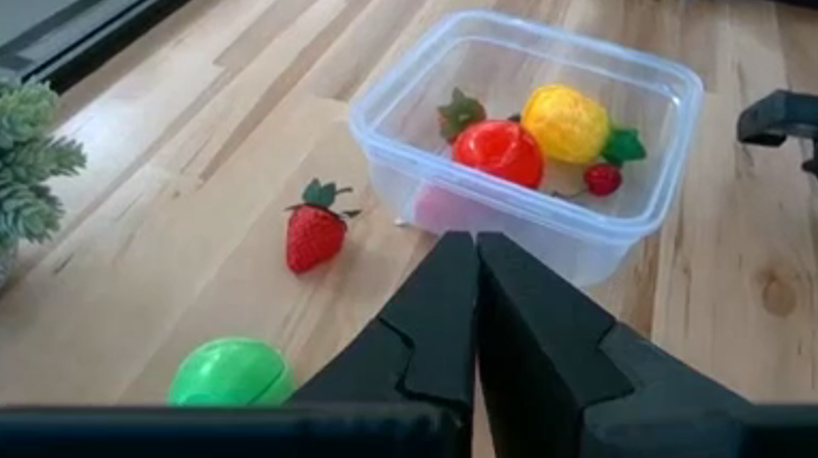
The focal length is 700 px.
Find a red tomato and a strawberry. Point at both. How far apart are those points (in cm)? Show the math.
Red tomato: at (495, 148), depth ≈ 39.1 cm
Strawberry: at (315, 236), depth ≈ 36.5 cm
Offset across the image ≈ 10.7 cm
Depth offset = 39.1 − 36.5 = 2.6 cm
Total distance = √(offset across the image² + depth offset²) = √(10.7² + 2.6²) = 11.0 cm
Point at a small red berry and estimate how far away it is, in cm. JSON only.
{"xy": [600, 174], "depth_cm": 42.4}
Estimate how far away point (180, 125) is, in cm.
46.1
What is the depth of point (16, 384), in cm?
30.7
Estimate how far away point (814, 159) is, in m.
0.40
